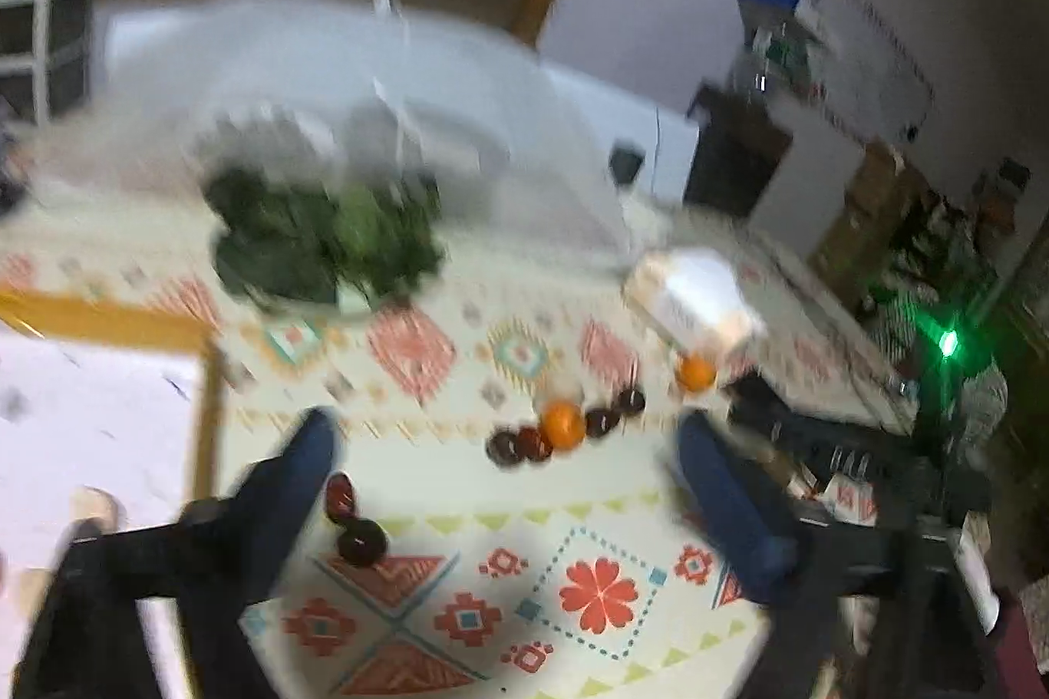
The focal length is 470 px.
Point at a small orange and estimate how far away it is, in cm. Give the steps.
Position in the image: (559, 419)
Edges: (562, 400), (562, 450)
Apparent size = 450 - 400 = 50 px
Physical size ~ 3.5 cm
Depth = focal length * physical size / apparent size = 470 * 3.5 / 50 = 32.9 cm
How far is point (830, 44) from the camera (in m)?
1.259
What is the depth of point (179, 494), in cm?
19.5
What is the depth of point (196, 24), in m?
0.358
